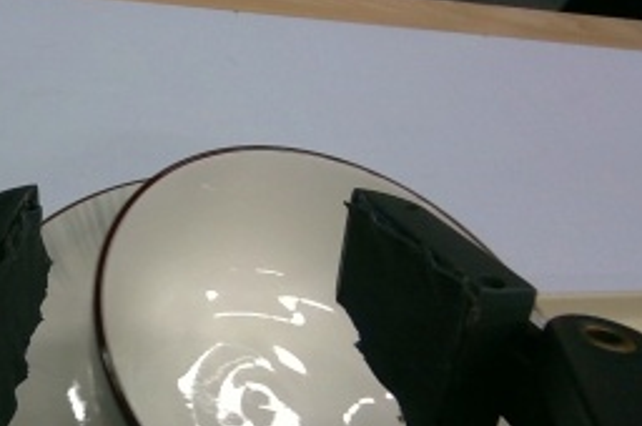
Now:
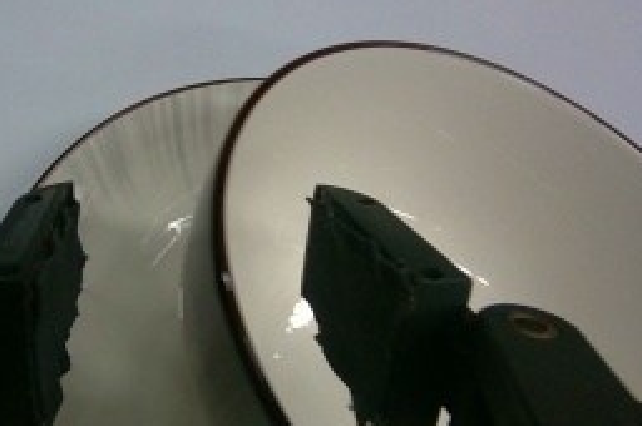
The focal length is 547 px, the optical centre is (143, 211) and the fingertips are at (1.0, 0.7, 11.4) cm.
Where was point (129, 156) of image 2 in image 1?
[61, 249]
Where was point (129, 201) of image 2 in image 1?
[64, 285]
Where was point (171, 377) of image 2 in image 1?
out of view
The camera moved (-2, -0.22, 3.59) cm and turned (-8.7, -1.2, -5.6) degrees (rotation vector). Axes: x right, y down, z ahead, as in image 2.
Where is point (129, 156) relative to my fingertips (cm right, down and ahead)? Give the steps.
Same point in image 1: (61, 249)
Lens distortion: small
Corrected for the turn = (61, 249) rotated by (8.7, 1.2, 5.6) degrees = (73, 158)
Parallax in x = 73 - 129 = -56 px
Pixels from centre = 73 - 143 = -70 px
Depth = (focal length * move right - pixels from centre * move ahead) / parallax = (547 * (-2) - (-70) * 3.59) / (-56) = (-1094 - (-251.3)) / (-56) = -842.7 / (-56) = 15.0 cm
Right of the camera = (x - centre x) * depth / focal length = (129 - 143) * 15.0 / 547 = -0.4 cm
Down from the camera = (y - centre y) * depth / focal length = (156 - 211) * 15.0 / 547 = -1.5 cm
From the fingertips = (right, down, depth) - fingertips = (-0.4, -1.5, 15.0) - (1.0, 0.7, 11.4) = (-1.4, -2.2, 3.6) cm
Between the fingers? no
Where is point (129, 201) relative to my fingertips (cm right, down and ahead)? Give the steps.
Same point in image 1: (64, 285)
Lens distortion: small
Corrected for the turn = (64, 285) rotated by (8.7, 1.2, 5.6) degrees = (74, 194)
Parallax in x = 74 - 129 = -55 px
Pixels from centre = 74 - 143 = -69 px
Depth = (focal length * move right - pixels from centre * move ahead) / parallax = (547 * (-2) - (-69) * 3.59) / (-55) = (-1094 - (-247.71)) / (-55) = -846.29 / (-55) = 15.4 cm
Right of the camera = (x - centre x) * depth / focal length = (129 - 143) * 15.4 / 547 = -0.4 cm
Down from the camera = (y - centre y) * depth / focal length = (201 - 211) * 15.4 / 547 = -0.3 cm
From the fingertips = (right, down, depth) - fingertips = (-0.4, -0.3, 15.4) - (1.0, 0.7, 11.4) = (-1.4, -1.0, 4.0) cm
Between the fingers? no
